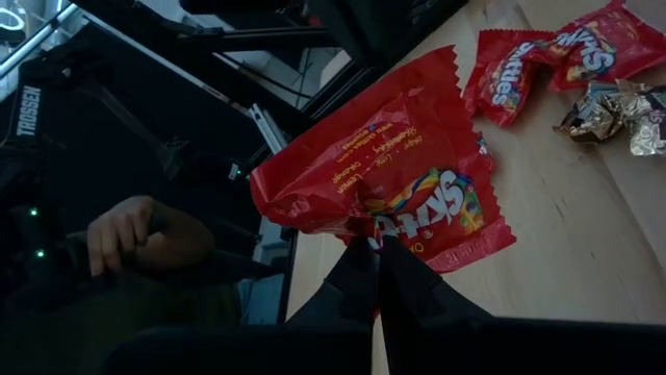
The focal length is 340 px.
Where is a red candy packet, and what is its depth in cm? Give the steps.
Position in the image: (382, 172)
Opposite edges: (269, 217), (478, 149)
Size in the image = sqrt((478 - 269)^2 + (217 - 149)^2) = 220 px
Real size: about 7.1 cm
Distance = focal length * real size / size in the image = 340 * 7.1 / 220 = 11.0 cm
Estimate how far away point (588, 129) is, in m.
0.20
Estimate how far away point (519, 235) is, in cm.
21.8
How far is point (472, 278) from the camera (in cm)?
23.1
